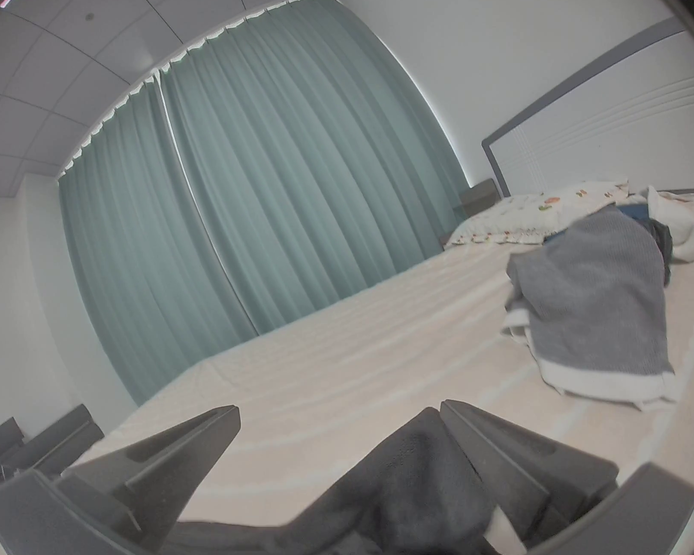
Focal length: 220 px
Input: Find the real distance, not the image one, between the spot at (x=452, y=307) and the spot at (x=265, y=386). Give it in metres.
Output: around 0.436 m
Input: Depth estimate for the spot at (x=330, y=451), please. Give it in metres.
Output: around 0.201 m
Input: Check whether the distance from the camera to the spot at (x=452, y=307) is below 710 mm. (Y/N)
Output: Y
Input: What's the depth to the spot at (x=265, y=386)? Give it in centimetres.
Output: around 43.9 cm
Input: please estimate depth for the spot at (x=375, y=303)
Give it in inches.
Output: around 29.4 in
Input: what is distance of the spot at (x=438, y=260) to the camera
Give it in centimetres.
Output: around 91.4 cm
